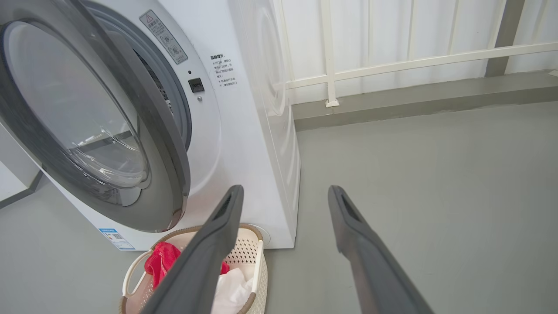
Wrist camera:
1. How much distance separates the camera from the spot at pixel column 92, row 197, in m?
approximately 0.50 m
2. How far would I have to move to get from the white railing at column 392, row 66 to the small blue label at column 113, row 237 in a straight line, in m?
approximately 1.52 m
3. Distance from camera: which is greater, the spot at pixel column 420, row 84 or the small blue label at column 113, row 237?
the spot at pixel column 420, row 84
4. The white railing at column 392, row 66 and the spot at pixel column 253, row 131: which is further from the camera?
the white railing at column 392, row 66
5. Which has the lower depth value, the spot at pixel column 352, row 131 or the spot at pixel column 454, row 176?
the spot at pixel column 454, row 176
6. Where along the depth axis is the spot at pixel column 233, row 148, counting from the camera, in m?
approximately 0.42 m
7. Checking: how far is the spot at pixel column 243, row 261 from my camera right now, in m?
approximately 0.61 m
